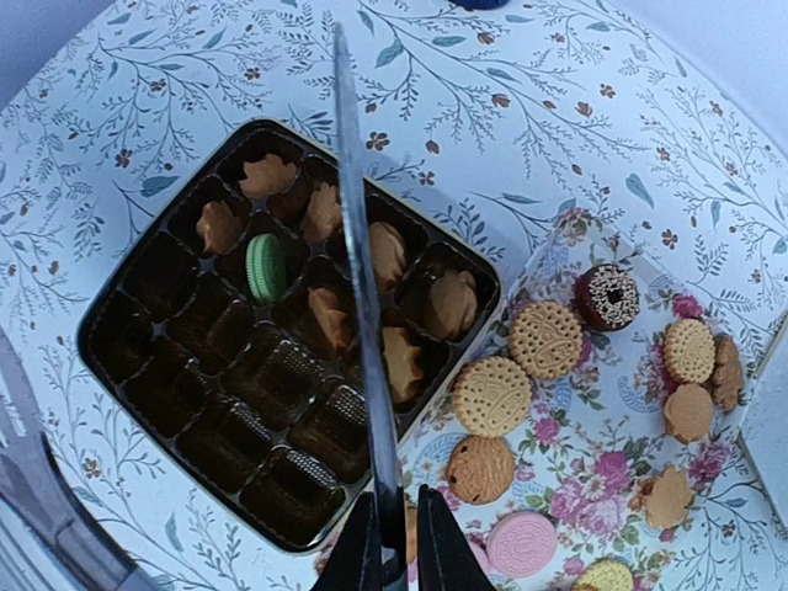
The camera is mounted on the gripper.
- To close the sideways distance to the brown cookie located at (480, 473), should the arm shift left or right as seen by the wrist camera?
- Right.
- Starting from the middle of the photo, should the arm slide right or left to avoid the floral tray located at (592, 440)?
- Left.
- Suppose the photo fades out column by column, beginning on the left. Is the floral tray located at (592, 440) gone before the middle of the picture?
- No.
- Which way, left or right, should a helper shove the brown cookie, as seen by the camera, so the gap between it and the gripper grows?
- Right.
